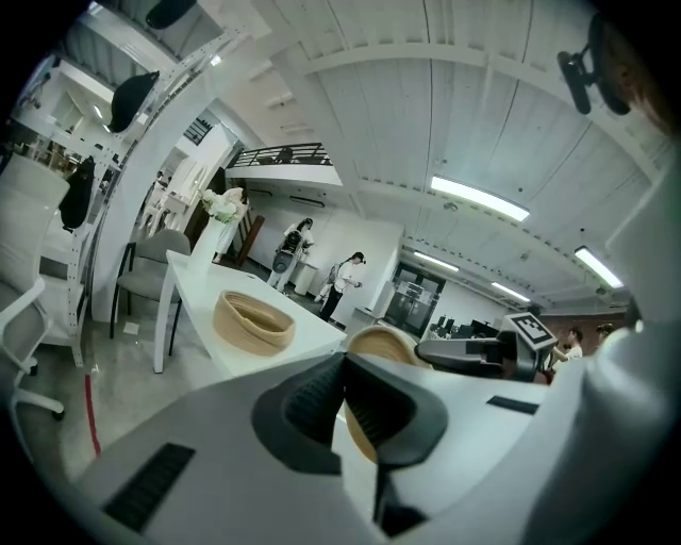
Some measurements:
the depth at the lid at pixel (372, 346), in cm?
Roughly 24.3 cm from the viewpoint.
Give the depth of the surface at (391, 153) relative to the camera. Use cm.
186.2 cm, roughly.
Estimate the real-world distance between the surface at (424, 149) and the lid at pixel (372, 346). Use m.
Roughly 2.306 m.
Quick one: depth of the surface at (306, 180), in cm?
Looks like 319.2 cm.
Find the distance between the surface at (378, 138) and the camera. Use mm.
It's roughly 1708 mm from the lens.
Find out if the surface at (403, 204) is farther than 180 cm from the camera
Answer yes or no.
yes
